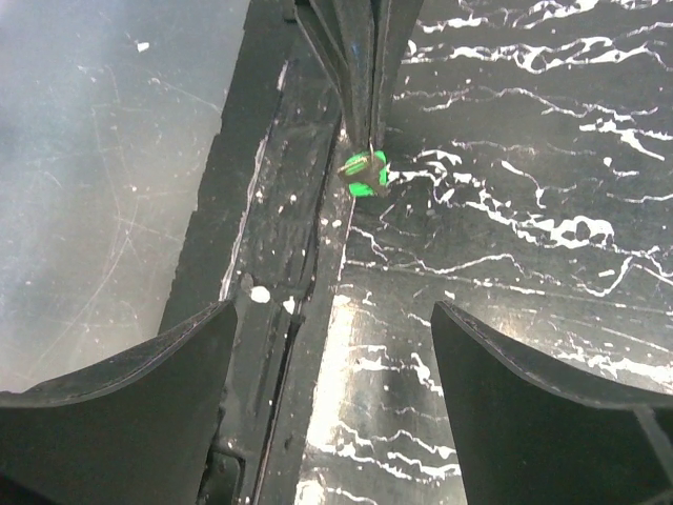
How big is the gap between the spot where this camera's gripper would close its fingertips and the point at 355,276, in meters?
0.193

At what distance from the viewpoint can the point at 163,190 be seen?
0.402 meters

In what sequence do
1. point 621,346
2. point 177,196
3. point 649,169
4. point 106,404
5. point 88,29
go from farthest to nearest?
point 88,29, point 177,196, point 649,169, point 621,346, point 106,404

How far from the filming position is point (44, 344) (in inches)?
15.20

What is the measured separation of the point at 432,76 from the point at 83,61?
400 millimetres

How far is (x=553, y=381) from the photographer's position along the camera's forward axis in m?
0.078

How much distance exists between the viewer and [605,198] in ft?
1.039

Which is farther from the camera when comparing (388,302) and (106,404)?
(388,302)

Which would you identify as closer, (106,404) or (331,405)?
(106,404)

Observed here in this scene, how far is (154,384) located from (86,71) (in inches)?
20.39

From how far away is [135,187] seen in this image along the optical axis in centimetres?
41.0

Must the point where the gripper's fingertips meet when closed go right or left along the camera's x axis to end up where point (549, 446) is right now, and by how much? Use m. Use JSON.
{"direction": "right", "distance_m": 0.037}

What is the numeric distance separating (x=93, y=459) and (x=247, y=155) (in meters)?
0.356

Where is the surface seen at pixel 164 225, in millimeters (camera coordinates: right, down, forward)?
(-164, -30, 392)

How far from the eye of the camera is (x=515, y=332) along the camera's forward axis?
12.03 inches

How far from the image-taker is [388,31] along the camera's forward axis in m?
0.164

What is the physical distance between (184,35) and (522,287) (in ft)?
1.415

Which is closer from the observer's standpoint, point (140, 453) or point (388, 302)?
point (140, 453)

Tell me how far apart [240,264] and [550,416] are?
323 mm

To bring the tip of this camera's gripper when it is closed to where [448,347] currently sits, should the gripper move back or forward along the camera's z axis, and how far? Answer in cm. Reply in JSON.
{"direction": "back", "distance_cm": 1.9}

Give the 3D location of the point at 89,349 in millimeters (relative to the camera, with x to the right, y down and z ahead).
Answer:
(-226, 85, 374)

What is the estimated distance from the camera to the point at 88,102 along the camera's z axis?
0.455 metres

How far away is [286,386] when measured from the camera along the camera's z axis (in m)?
0.334

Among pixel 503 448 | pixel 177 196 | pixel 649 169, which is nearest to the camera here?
pixel 503 448

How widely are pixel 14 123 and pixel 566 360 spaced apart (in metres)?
0.611

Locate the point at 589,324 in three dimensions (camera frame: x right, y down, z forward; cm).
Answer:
(18.3, 4.9, 29.7)

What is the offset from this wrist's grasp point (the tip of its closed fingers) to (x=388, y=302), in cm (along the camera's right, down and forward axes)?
(4.3, 1.7, 18.1)
